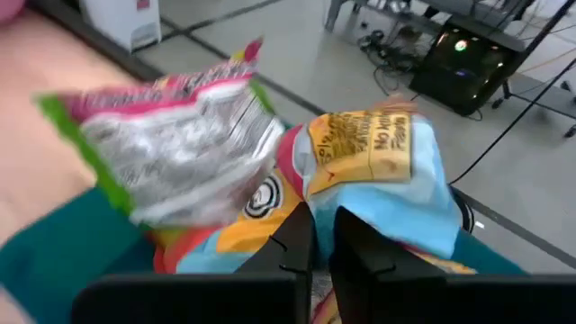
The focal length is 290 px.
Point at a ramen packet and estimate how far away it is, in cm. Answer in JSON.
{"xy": [358, 158], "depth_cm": 9.5}
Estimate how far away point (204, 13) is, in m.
2.232
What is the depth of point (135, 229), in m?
0.208
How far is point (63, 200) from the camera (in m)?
0.227
